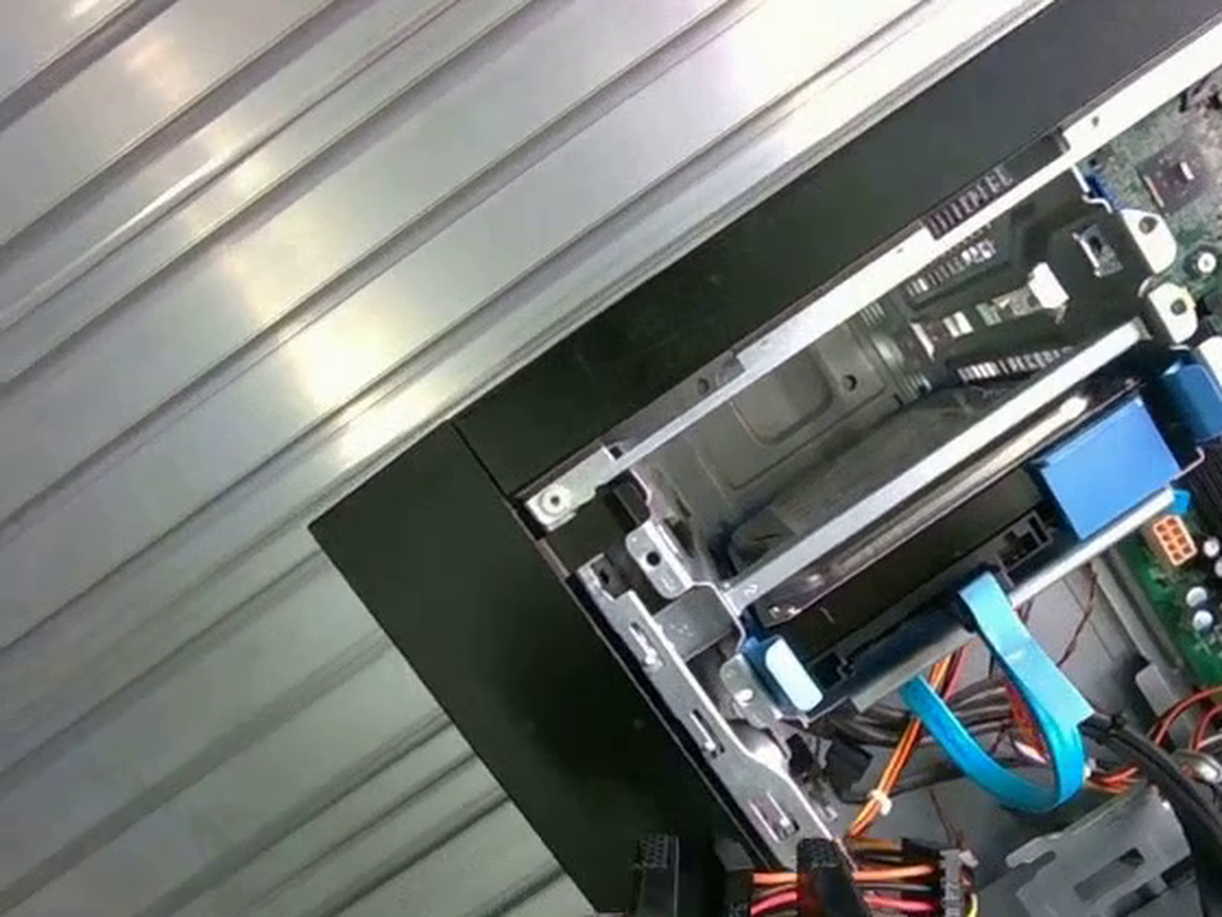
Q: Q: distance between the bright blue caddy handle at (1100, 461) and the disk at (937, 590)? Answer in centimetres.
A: about 4.4 cm
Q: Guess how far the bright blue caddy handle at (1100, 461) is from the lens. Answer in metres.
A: about 0.185 m
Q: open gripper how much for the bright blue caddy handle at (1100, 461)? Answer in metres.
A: about 0.027 m
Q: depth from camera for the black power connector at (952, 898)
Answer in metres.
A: about 0.177 m
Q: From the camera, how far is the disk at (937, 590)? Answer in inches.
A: about 7.5 in
